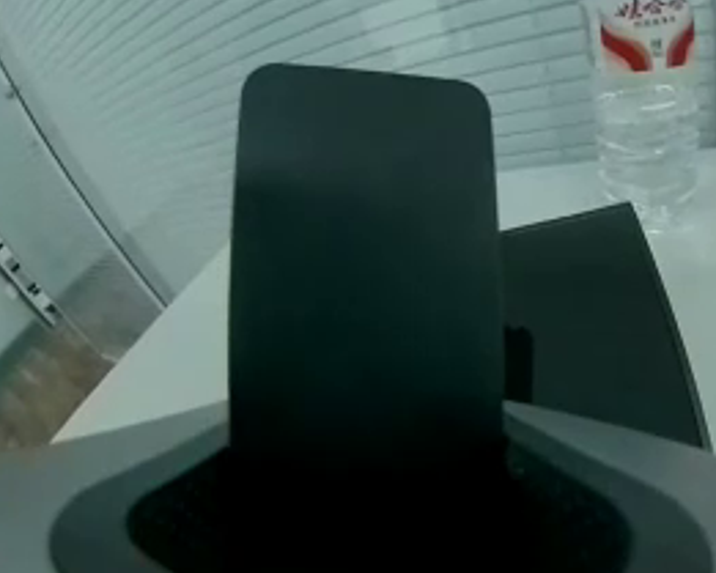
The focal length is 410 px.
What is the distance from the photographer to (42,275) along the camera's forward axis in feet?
4.686

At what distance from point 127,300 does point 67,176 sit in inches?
17.36

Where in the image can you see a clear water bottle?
[648, 53]

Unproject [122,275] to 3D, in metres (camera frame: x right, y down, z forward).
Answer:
(-0.605, -0.012, 1.005)

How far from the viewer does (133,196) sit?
736 millimetres

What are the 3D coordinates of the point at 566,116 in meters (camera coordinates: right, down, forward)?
(0.196, -0.155, 0.336)

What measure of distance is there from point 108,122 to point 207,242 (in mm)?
272

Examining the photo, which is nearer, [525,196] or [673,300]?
[673,300]

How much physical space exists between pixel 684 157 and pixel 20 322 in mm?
3066

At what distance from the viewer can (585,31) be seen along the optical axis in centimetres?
17.9

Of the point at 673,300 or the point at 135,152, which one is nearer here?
the point at 673,300

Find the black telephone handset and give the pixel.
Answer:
[358,335]

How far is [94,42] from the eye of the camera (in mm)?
500

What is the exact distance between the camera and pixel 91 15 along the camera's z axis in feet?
1.521

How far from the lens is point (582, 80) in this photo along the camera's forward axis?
30.5cm

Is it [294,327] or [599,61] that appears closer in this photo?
[294,327]

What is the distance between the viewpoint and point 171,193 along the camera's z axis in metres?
0.680

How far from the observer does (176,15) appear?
41.9 centimetres

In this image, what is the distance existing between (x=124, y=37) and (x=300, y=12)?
0.972 ft
